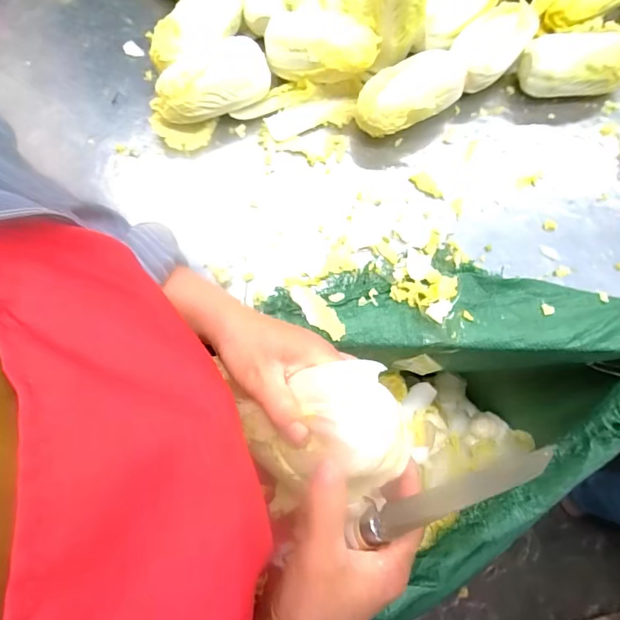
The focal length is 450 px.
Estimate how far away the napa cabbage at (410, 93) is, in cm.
54.0
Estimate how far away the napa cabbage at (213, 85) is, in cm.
52.2
